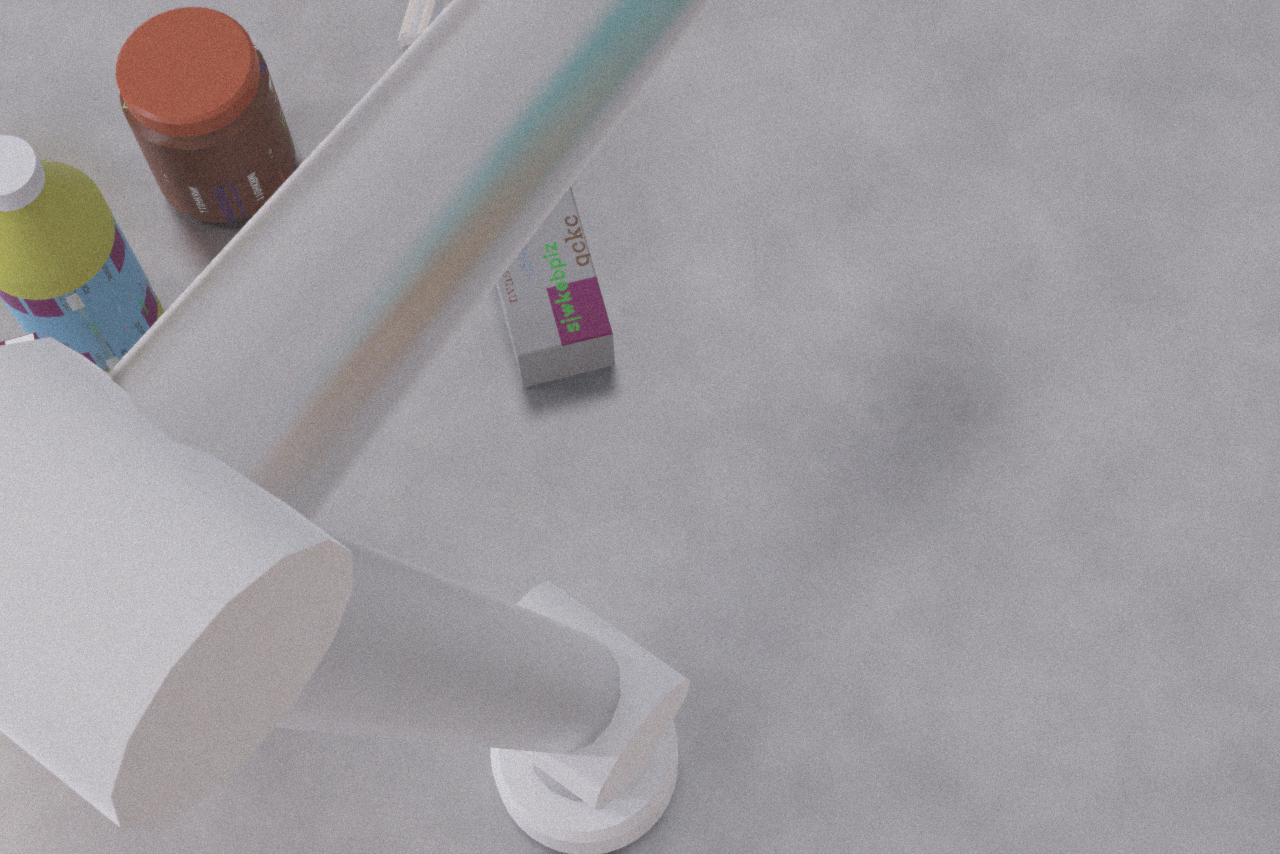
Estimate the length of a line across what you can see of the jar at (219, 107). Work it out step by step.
True size ~ 7.1 cm
Edge pixels: (139, 146), (272, 82)
Size in pixels = sqrt((272 - 139)**2 + (146 - 82)**2) = 148 px
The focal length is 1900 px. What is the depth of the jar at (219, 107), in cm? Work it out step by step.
Depth = focal length * true size / size in pixels = 1900 * 7.1 / 148 = 91.1 cm
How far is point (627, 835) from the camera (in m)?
0.824
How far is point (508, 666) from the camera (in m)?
0.550
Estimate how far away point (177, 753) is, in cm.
33.4
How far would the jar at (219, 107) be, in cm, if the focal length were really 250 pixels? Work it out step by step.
Depth = focal length * true size / size in pixels = 250 * 7.1 / 148 = 12.0 cm
